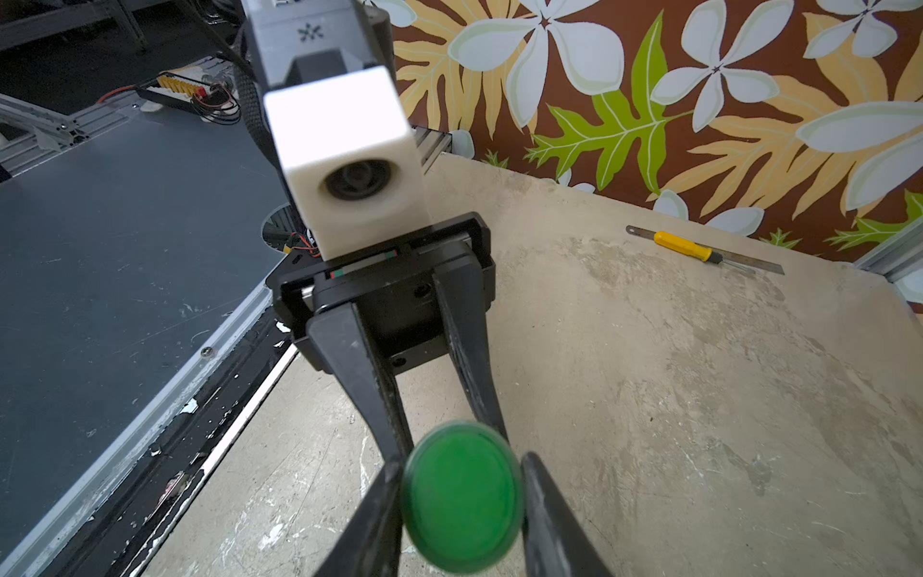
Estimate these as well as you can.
**Work out how far the gripper fingertips are from the lid located at [461, 498]. (Unit: mm) Just the number.**
12

